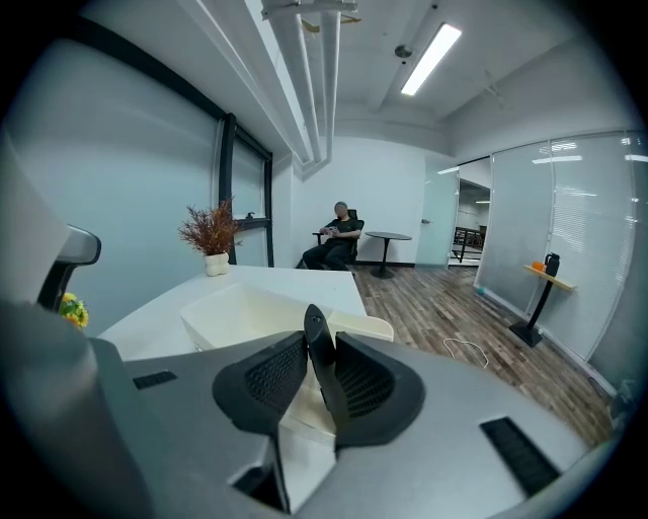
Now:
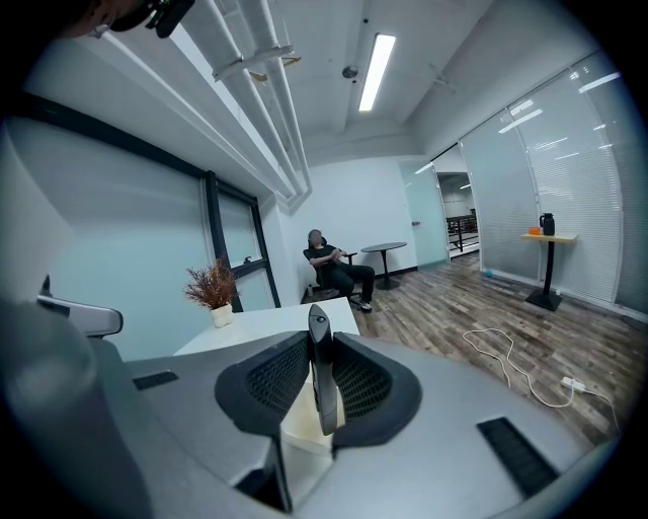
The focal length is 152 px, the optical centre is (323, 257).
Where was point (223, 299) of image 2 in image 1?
[220, 246]
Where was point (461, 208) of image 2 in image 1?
[471, 221]
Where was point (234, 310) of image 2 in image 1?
[230, 261]
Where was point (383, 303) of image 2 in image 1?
[374, 290]
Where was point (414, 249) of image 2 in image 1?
[416, 247]
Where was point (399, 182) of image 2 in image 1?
[420, 177]
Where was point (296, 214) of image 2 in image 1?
[308, 180]
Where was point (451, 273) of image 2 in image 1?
[445, 279]
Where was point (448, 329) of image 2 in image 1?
[430, 331]
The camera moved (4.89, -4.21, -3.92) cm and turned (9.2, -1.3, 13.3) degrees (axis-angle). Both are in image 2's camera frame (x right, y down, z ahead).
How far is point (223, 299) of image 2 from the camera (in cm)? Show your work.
Same point in image 1: (220, 246)
Lens distortion: too large to triangulate
Depth ≈ 54.1 cm
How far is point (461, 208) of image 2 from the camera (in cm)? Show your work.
Same point in image 1: (471, 221)
Lens distortion: too large to triangulate
Depth ≈ 267.9 cm
